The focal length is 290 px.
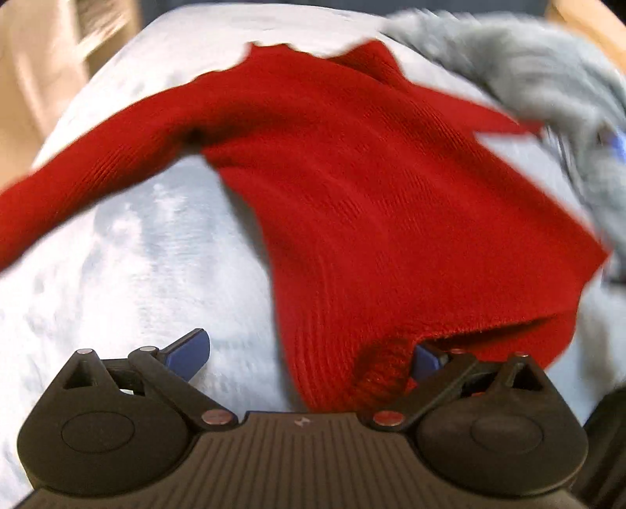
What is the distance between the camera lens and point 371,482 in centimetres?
4.0

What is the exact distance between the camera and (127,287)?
20.2 cm

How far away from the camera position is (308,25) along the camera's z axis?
674mm

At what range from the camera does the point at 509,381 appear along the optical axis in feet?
0.221

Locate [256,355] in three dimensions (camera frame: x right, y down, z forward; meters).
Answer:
(-0.033, 0.064, 0.192)

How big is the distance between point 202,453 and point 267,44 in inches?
28.93

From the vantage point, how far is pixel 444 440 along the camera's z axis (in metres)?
0.048

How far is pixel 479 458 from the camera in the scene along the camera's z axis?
0.040 metres

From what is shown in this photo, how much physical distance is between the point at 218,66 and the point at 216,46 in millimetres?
157

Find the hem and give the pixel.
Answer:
[391, 364]

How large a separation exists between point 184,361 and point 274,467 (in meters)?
0.079

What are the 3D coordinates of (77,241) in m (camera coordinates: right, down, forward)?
(-0.219, -0.020, 0.217)

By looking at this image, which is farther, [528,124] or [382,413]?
[528,124]

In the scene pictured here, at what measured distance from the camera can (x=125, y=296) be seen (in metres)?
0.198

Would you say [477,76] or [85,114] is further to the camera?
[477,76]

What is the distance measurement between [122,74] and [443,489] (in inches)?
26.91

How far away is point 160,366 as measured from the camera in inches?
3.10

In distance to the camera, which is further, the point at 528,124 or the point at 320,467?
the point at 528,124
